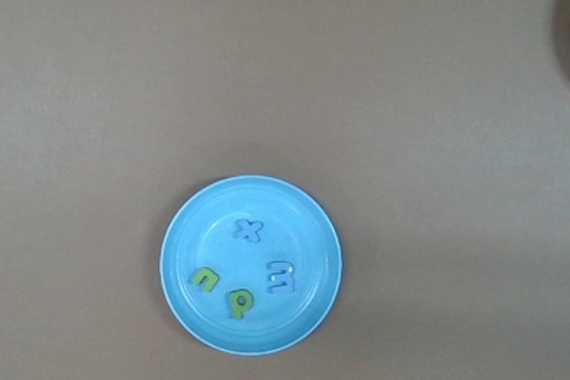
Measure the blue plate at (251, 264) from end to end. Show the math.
Physical span ≈ 20.1 cm
Edges: (161, 265), (341, 265)
Span in the image = 341 - 161 = 180 px
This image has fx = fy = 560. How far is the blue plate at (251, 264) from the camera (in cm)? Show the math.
Depth = focal length × physical span / span in the image = 560 × 20.1 / 180 = 62.5 cm
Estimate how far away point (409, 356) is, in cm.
65.8
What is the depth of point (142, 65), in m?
0.634
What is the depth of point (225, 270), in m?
0.641
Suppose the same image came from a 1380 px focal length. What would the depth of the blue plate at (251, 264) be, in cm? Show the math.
Depth = focal length × physical span / span in the image = 1380 × 20.1 / 180 = 154.1 cm
